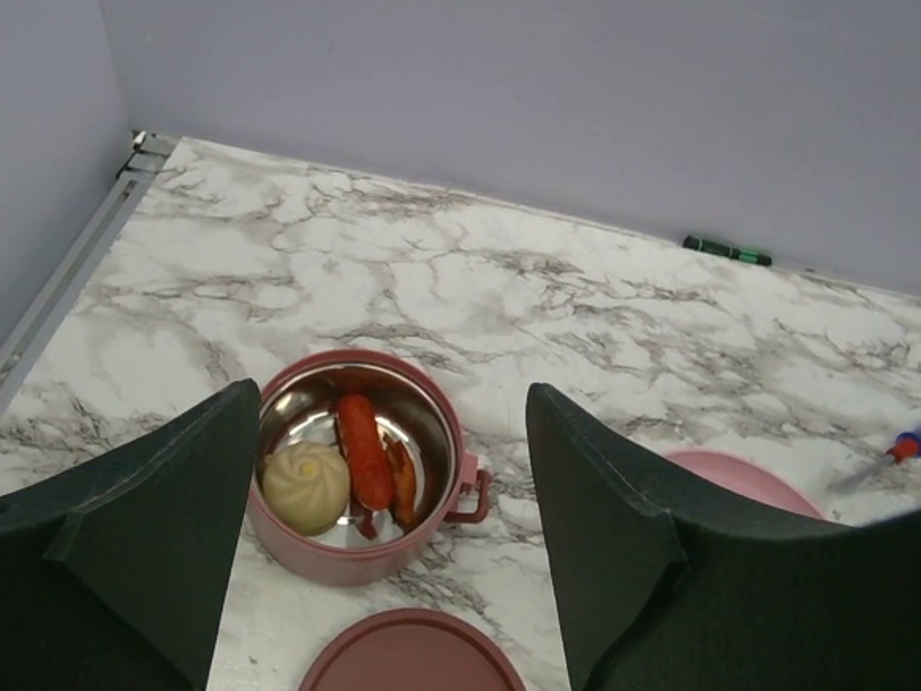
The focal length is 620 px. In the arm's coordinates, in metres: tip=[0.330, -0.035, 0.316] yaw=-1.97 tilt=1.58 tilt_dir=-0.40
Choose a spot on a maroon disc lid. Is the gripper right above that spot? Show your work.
Maroon disc lid: at (402, 650)
Where the gripper would land: (320, 663)
Offset right in the picture ≈ 0.050 m
Offset up in the picture ≈ 0.010 m
Picture right, in the arm's axes = (cos(yaw), sin(yaw)) = (cos(-1.97), sin(-1.97)) = (-0.389, -0.921)
Picture up, in the arm's axes = (-sin(yaw), cos(yaw)) = (0.921, -0.389)
Move = offset right · picture right + offset up · picture up = 0.050 · (-0.389, -0.921) + 0.010 · (0.921, -0.389) = (-0.010, -0.050) m
New position = tip + move = (0.330, -0.035) + (-0.010, -0.050) = (0.320, -0.085) m
Distance to move = √((-0.010)² + (-0.050)²) = 0.051 m
Lined up (within 0.02 m)? 0.051 ≥ 0.02, so no
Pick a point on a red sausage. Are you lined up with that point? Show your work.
Red sausage: at (356, 415)
Where the gripper would land: (320, 663)
Offset right in the picture ≈ 0.008 m
Offset up in the picture ≈ 0.158 m
Picture right, in the arm's axes = (cos(yaw), sin(yaw)) = (cos(-1.97), sin(-1.97)) = (-0.389, -0.921)
Picture up, in the arm's axes = (-sin(yaw), cos(yaw)) = (0.921, -0.389)
Move = offset right · picture right + offset up · picture up = 0.008 · (-0.389, -0.921) + 0.158 · (0.921, -0.389) = (0.142, -0.069) m
New position = tip + move = (0.330, -0.035) + (0.142, -0.069) = (0.472, -0.104) m
Distance to move = √(0.142² + (-0.069)²) = 0.158 m
Lined up (within 0.02 m)? 0.158 ≥ 0.02, so no
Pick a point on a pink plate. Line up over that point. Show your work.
Pink plate: at (725, 470)
Where the gripper would land: (320, 663)
Offset right in the picture ≈ 0.306 m
Offset up in the picture ≈ 0.147 m
Picture right, in the arm's axes = (cos(yaw), sin(yaw)) = (cos(-1.97), sin(-1.97)) = (-0.389, -0.921)
Picture up, in the arm's axes = (-sin(yaw), cos(yaw)) = (0.921, -0.389)
Move = offset right · picture right + offset up · picture up = 0.306 · (-0.389, -0.921) + 0.147 · (0.921, -0.389) = (0.016, -0.339) m
New position = tip + move = (0.330, -0.035) + (0.016, -0.339) = (0.346, -0.374) m
Distance to move = √(0.016² + (-0.339)²) = 0.339 m
Lined up before moving (within 0.02 m)? 0.339 ≥ 0.02, so no
